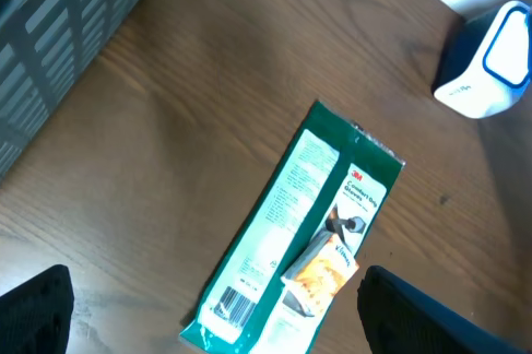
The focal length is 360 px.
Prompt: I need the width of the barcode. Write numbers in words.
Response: four centimetres

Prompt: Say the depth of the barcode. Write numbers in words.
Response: thirty-six centimetres

